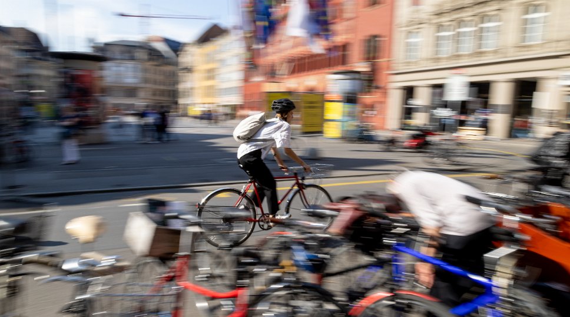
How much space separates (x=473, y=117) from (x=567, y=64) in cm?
645

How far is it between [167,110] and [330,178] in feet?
52.2

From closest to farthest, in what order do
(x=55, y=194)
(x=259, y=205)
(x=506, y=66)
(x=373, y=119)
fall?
(x=259, y=205), (x=55, y=194), (x=506, y=66), (x=373, y=119)

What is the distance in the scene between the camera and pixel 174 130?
3394 cm

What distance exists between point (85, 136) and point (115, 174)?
938cm

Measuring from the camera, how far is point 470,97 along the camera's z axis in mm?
27453

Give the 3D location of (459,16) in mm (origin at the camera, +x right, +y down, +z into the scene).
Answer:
(10973, -8900, 27922)

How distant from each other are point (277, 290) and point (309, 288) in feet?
0.63

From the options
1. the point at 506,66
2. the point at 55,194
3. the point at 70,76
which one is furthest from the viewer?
the point at 506,66

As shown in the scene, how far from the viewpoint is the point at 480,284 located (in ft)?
9.39

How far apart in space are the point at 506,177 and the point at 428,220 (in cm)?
244

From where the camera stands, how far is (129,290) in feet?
9.32

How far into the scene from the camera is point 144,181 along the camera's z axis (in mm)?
10320

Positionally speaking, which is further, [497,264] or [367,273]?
[367,273]

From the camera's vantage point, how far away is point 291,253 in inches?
114

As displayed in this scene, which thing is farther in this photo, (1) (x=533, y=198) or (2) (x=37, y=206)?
(1) (x=533, y=198)

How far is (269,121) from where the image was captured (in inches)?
210

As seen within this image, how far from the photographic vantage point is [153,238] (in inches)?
115

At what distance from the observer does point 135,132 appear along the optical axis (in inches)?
1164

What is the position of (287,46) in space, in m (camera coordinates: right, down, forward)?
(0.28, -11.59, 46.12)

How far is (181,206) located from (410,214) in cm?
176

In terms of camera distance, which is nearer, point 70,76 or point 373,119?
point 70,76

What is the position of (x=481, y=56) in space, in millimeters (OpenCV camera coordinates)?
(11638, -6002, 26250)
